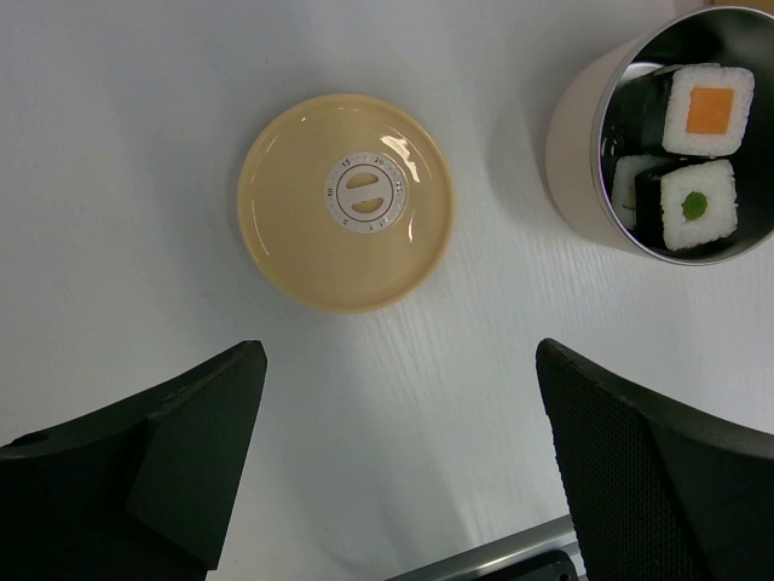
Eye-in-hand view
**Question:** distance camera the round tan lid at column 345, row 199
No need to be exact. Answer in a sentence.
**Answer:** In camera coordinates, the round tan lid at column 345, row 199 has a depth of 253 millimeters.

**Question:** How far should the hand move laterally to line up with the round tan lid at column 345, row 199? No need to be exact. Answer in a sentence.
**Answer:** Measured sideways from the fingers, the position of the round tan lid at column 345, row 199 is 28 millimeters left.

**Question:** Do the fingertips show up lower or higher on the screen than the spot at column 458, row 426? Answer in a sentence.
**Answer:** In the 2D image, the fingertips appear higher than the spot at column 458, row 426.

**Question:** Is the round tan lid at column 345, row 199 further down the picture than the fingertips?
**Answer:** No.

